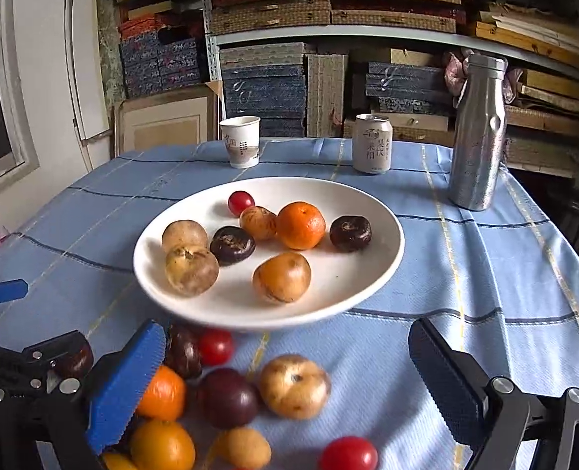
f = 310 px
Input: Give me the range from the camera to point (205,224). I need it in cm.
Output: 35.4 centimeters
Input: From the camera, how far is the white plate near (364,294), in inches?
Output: 7.8 inches
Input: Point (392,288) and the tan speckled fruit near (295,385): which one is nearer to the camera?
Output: the tan speckled fruit near (295,385)
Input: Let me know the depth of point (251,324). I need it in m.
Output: 0.181 meters
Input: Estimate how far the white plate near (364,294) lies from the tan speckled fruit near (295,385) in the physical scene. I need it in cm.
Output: 7.7 centimeters
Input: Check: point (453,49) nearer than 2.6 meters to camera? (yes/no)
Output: yes
